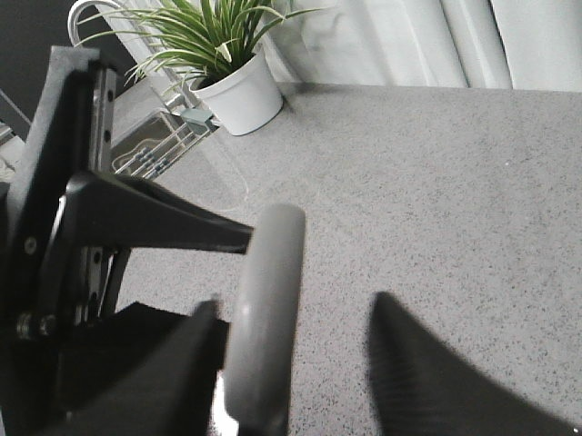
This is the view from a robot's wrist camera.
The distance between the lens and the point at (222, 89) is 0.928 meters.
The distance from the camera to the point at (437, 407) is 0.066 meters.
The picture puts the grey rounded bar at (259, 318) at a depth of 0.077 meters.
Measured in 3D, the distance from the white pot at (238, 91) to the grey rounded bar at (259, 318) is 0.904 meters.
Going straight from the point at (370, 205) to the point at (50, 143) covers 0.474 meters.
The distance from the camera to the white pot at (238, 91) is 0.935 meters.
